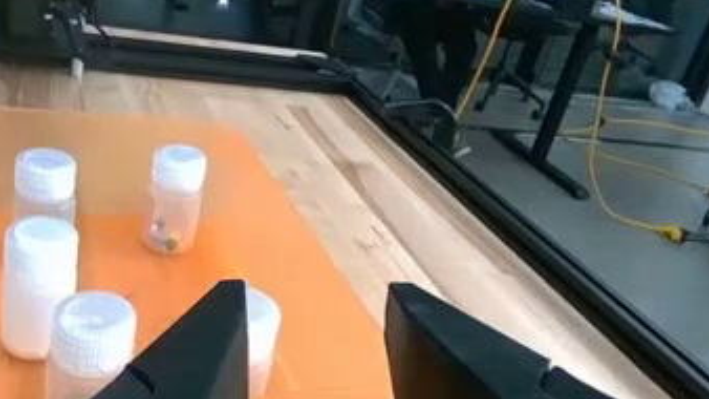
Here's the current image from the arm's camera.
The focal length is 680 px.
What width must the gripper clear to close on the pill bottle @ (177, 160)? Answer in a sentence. The width of the pill bottle @ (177, 160) is 3.0 centimeters.
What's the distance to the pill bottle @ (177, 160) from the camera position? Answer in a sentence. The pill bottle @ (177, 160) lies at roughly 40.5 centimeters from the camera.
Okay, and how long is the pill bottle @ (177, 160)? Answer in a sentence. Measured end to end, the pill bottle @ (177, 160) is approximately 6.8 centimeters.
